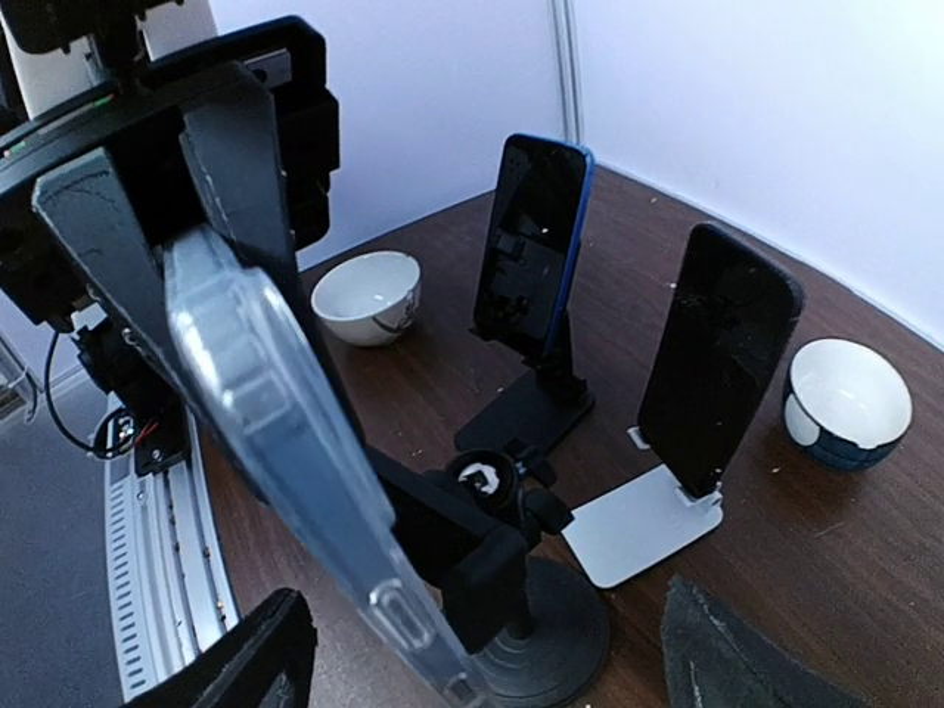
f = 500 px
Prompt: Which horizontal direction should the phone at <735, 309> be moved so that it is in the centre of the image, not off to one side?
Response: left

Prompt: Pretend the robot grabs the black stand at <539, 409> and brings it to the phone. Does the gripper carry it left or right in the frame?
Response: right

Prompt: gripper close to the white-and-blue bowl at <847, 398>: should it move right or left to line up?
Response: right

